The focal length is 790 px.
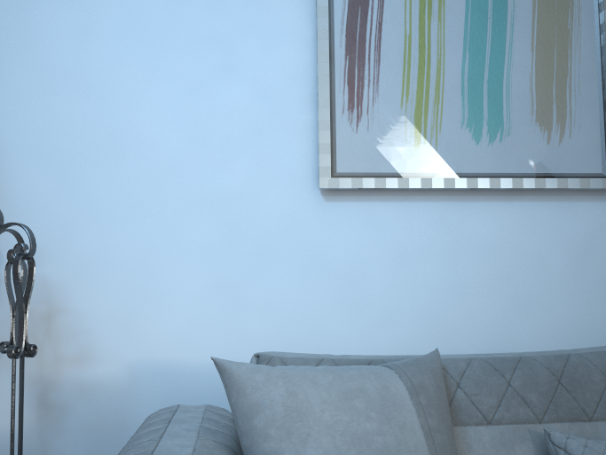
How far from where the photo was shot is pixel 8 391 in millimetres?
2302

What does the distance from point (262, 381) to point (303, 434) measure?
0.13 meters

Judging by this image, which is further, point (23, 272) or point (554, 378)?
point (23, 272)

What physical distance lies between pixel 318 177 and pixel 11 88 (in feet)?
3.20

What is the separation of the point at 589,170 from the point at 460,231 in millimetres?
451

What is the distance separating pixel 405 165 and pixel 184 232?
71 centimetres

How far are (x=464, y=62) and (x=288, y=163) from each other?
25.3 inches

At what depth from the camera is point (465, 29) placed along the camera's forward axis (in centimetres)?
250

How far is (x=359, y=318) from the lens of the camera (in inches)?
95.0

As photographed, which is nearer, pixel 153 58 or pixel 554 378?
pixel 554 378

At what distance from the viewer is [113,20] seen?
2.44 metres

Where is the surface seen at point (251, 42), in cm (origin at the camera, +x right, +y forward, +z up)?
(-16, 247, 58)

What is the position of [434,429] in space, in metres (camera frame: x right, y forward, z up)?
(0.26, 1.54, -0.40)

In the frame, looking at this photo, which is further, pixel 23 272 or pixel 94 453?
pixel 94 453

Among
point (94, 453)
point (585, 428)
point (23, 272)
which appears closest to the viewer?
point (585, 428)

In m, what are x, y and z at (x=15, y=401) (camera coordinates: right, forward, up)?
(-0.84, 2.30, -0.51)

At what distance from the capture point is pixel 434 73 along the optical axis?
8.13 ft

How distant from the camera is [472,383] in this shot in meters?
1.78

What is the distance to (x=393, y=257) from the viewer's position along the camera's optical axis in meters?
2.44

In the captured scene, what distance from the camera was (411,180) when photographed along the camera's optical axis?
243cm

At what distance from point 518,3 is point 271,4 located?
0.79 m

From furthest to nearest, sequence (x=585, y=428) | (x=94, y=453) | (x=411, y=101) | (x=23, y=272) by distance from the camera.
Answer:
1. (x=411, y=101)
2. (x=94, y=453)
3. (x=23, y=272)
4. (x=585, y=428)

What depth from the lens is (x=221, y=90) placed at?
8.03ft
